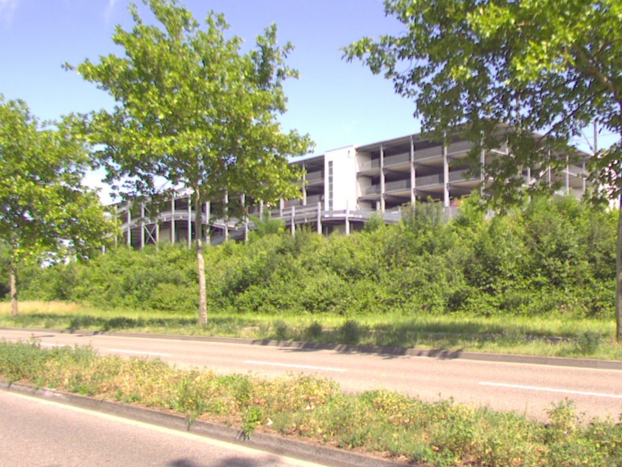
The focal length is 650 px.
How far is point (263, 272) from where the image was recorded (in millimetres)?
40354

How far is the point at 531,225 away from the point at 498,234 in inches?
70.2

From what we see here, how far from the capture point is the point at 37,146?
113 ft

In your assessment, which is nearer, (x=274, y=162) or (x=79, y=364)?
(x=79, y=364)

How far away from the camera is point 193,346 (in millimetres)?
19246

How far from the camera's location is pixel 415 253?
36356 millimetres

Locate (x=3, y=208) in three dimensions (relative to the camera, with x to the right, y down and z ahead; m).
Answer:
(-16.57, -1.20, 36.76)

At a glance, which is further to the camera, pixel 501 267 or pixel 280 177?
pixel 501 267

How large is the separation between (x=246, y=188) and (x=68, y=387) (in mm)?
14820

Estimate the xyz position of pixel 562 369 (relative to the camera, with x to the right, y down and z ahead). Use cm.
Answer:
(477, 249, 1176)

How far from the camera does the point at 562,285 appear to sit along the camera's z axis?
87.9 feet

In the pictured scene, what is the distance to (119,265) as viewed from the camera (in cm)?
6559

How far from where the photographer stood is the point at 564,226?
31.6m

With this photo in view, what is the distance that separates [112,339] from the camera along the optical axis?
78.6 ft

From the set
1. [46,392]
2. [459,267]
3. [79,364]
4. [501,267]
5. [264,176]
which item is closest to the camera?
[46,392]

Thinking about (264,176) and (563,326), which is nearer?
(563,326)

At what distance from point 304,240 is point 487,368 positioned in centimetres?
3379

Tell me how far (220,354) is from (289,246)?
95.8ft

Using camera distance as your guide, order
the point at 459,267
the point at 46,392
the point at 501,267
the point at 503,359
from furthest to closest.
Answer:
the point at 459,267 > the point at 501,267 > the point at 503,359 > the point at 46,392

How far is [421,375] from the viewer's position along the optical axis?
1111 centimetres

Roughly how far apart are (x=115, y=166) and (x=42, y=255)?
837 cm

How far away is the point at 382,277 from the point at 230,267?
62.1ft

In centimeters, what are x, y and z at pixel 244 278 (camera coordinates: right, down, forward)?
(-414, 281, 4133)
